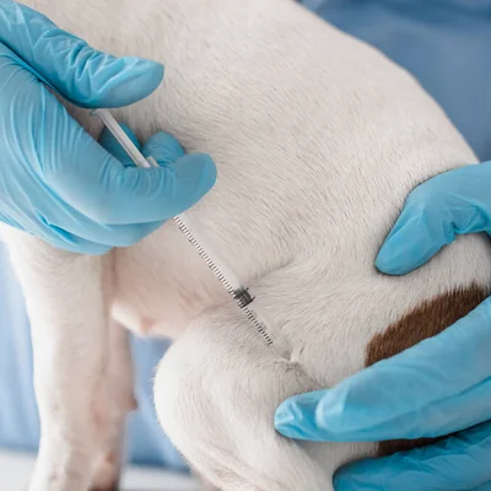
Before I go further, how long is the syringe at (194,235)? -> 10.4 centimeters
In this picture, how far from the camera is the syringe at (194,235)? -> 41.4 centimeters
